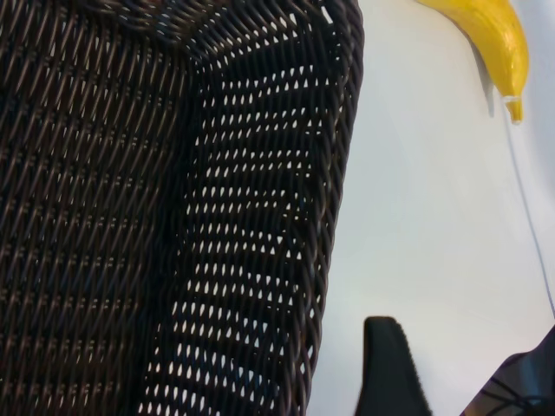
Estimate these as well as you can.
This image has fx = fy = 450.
Operator: Compute the depth of the spot at pixel column 438, row 260 in camera coordinates. Round it. Reply in plain English.
Robot: The depth at the spot at pixel column 438, row 260 is 0.32 m.
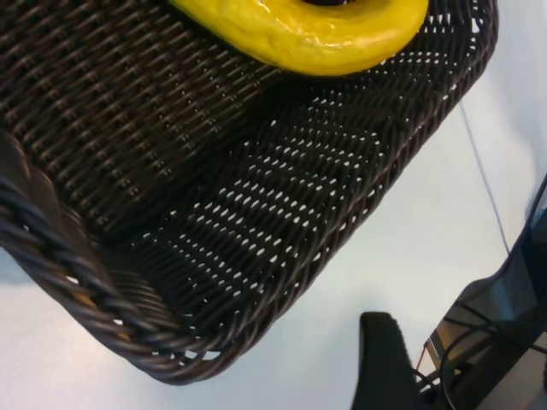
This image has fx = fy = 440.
Operator: Compute the depth of the spot at pixel column 494, row 249 in camera coordinates. Round it. Reply in plain English.
Robot: The depth at the spot at pixel column 494, row 249 is 0.36 m.
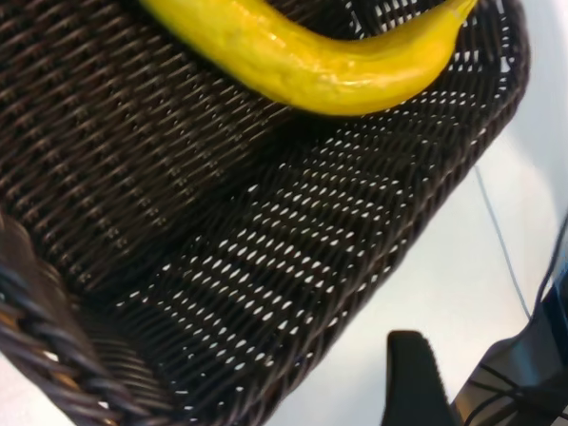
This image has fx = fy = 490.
Operator: Compute the depth of the spot at pixel column 534, row 275 in camera coordinates. Round it. Reply in plain English.
Robot: The depth at the spot at pixel column 534, row 275 is 0.37 m.
